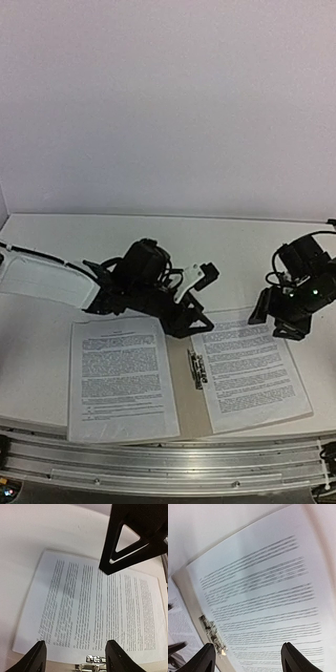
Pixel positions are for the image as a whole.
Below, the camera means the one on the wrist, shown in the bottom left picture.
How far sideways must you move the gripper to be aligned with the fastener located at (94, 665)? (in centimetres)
right: 2.9 centimetres
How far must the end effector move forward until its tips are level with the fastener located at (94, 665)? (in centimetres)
roughly 2.4 centimetres
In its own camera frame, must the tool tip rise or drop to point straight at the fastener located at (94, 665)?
down
